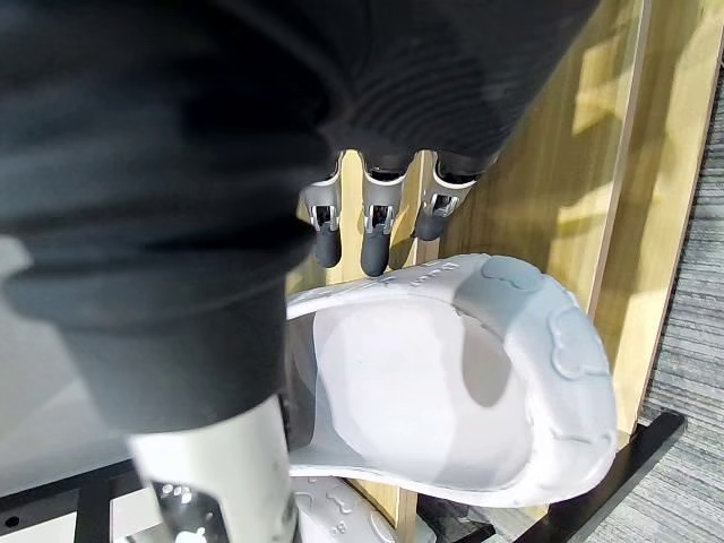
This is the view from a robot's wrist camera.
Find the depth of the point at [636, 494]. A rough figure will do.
465 mm.
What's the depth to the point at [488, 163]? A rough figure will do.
95 mm.
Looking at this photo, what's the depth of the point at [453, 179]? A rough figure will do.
111 mm.
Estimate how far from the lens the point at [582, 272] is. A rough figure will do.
244 mm.
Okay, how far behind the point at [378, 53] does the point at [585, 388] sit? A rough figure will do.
53 mm.
